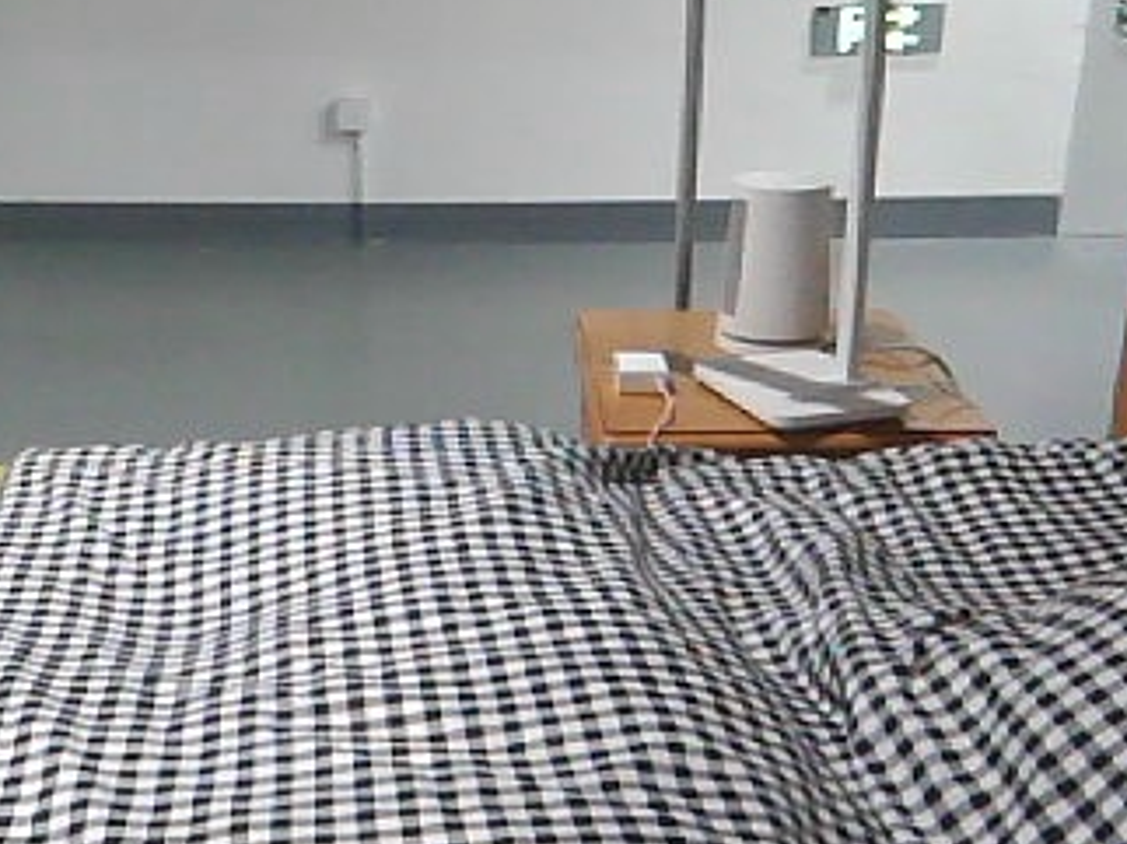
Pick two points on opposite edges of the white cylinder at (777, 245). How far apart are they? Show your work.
True size ~ 17.7 cm
Opposite edges: (772, 342), (782, 178)
Size in pixels = sqrt((782 - 772)**2 + (342 - 178)**2) = 164 px
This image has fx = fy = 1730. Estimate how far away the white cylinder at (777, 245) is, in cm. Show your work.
Distance = focal length * true size / size in pixels = 1730 * 17.7 / 164 = 186.7 cm
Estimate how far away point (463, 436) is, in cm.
143.2
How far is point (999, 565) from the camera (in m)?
1.299
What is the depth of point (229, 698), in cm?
101.8
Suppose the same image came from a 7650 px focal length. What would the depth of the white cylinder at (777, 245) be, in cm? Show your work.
Distance = focal length * true size / size in pixels = 7650 * 17.7 / 164 = 825.6 cm
